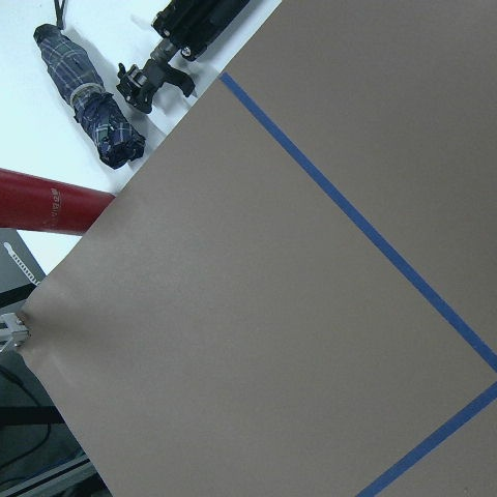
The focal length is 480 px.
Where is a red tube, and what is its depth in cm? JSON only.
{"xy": [4, 199], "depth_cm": 49.0}
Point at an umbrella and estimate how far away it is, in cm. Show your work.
Pixel: (119, 144)
Opposite edges: (69, 105), (102, 83)
Size in the image = sqrt((102 - 69)^2 + (105 - 83)^2) = 40 px
Actual size: about 5.1 cm
Distance from the camera = focal length * actual size / size in the image = 480 * 5.1 / 40 = 61.2 cm
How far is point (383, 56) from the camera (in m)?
0.45
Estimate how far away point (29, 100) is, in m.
0.72
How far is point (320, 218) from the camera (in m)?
0.46
